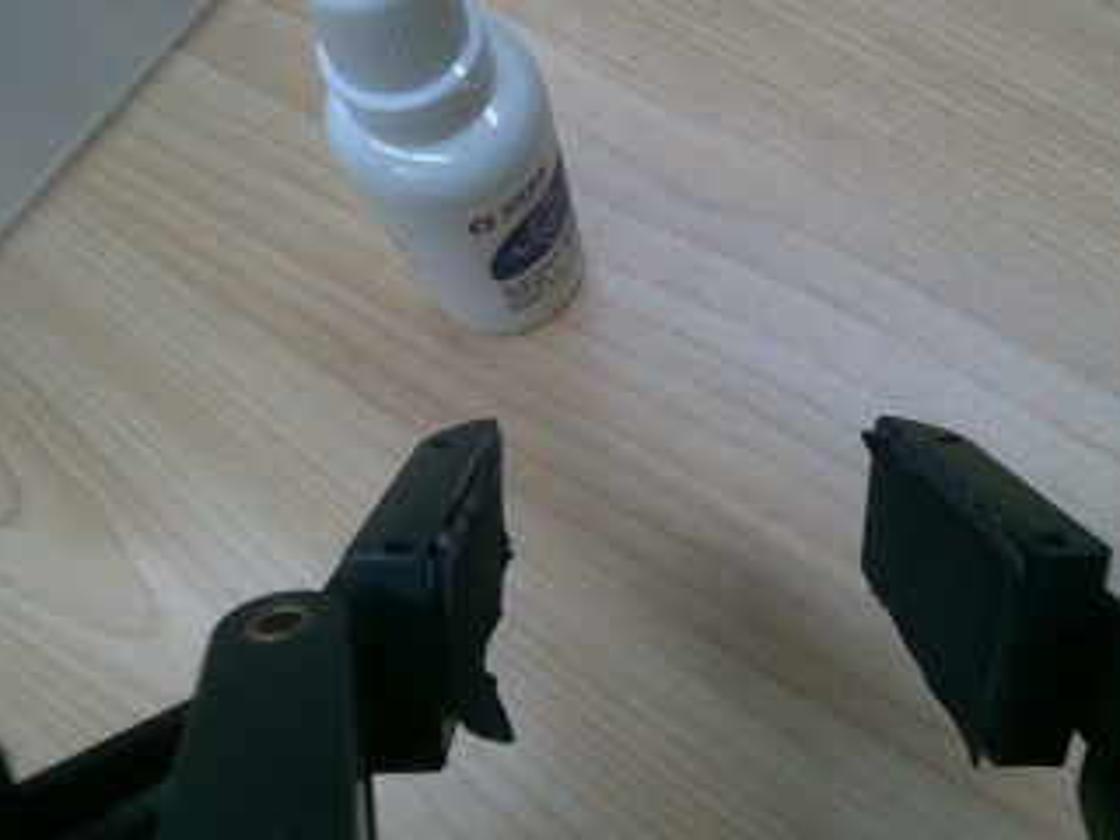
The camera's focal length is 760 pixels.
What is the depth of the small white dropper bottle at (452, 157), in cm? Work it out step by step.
Physical span ≈ 2.9 cm
Opposite edges: (351, 180), (556, 135)
Span in the image = √((556 - 351)² + (180 - 135)²) = 210 px
Depth = focal length × physical span / span in the image = 760 × 2.9 / 210 = 10.5 cm
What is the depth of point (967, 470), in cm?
8.0
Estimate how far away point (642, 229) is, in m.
0.15
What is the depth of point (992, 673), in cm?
6.9
